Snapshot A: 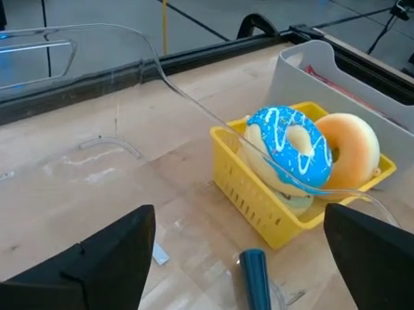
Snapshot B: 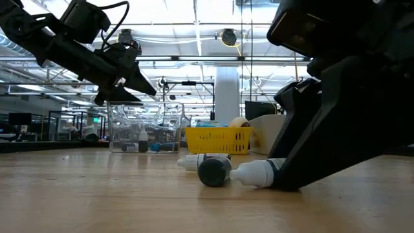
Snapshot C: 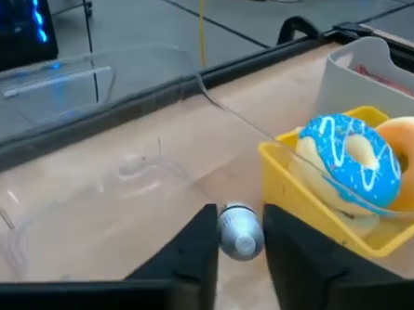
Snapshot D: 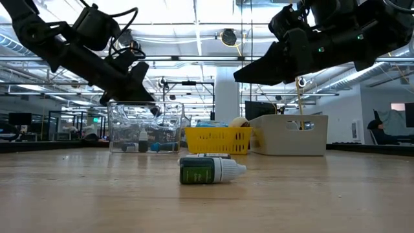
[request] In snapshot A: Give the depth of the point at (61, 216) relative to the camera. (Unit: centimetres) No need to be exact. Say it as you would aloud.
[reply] Twenty-three centimetres.
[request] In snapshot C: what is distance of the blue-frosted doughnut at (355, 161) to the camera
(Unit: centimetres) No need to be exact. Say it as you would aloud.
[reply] Twenty-two centimetres.
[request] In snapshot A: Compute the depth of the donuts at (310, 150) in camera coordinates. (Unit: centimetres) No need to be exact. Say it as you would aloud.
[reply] Twenty-five centimetres.
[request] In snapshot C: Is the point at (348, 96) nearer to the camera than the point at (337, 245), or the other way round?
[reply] The point at (337, 245).
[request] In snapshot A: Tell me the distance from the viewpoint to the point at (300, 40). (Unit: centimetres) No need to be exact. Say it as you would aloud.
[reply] Sixty-three centimetres.
